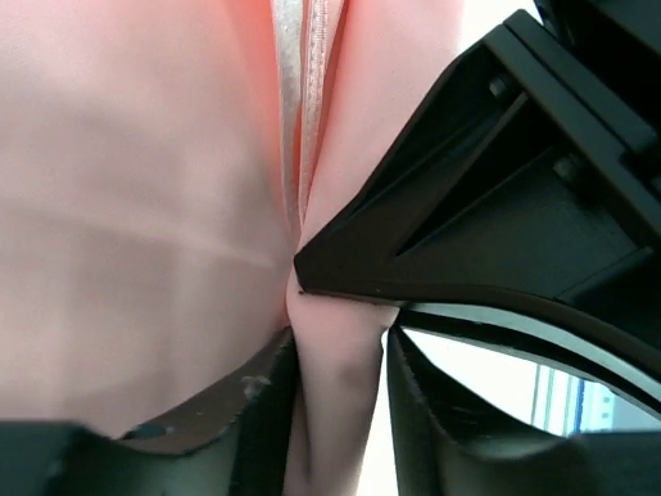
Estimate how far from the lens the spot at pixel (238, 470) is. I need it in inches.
It's 3.1 in away.
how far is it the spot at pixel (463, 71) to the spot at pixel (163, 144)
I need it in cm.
Close to 7.3 cm.
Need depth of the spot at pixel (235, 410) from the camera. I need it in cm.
About 8.6 cm from the camera.
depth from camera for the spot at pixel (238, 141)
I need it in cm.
13.7 cm or so.
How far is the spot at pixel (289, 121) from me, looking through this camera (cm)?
Its depth is about 14.5 cm.
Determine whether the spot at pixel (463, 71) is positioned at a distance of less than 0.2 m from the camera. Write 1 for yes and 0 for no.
1
